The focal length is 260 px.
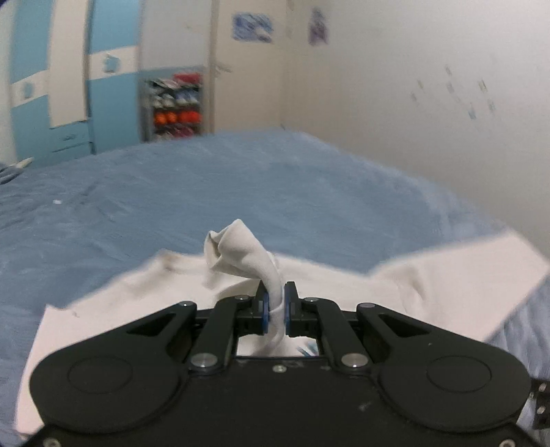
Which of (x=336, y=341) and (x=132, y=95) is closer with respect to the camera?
(x=336, y=341)

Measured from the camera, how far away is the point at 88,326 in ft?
0.733

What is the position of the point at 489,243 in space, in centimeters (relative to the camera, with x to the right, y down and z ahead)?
(37.0, 3.5, 35.0)

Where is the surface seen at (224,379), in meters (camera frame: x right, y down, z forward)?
(-0.014, 0.037, 0.053)

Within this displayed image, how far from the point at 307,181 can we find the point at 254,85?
2150mm

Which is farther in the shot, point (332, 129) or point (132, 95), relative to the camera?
point (332, 129)

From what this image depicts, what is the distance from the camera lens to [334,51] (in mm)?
1746

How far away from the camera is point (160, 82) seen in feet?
5.872

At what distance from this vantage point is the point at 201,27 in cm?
177.3

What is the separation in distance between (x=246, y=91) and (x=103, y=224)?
2.269 meters

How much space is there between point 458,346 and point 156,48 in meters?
2.574

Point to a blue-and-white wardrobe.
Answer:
(69,86)

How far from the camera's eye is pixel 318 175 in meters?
0.609

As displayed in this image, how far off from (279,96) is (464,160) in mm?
1967

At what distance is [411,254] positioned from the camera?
356 millimetres

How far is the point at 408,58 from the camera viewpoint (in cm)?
120.1

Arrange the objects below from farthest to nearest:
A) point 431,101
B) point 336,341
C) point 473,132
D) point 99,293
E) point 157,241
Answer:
point 431,101
point 473,132
point 157,241
point 99,293
point 336,341

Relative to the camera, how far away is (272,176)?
1.972 ft
